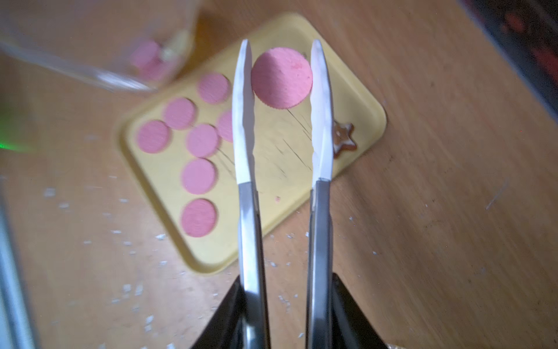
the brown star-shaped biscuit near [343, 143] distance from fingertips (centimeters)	20
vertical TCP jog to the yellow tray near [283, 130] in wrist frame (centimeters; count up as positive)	2
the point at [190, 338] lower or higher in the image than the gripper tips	lower
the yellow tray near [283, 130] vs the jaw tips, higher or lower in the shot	higher
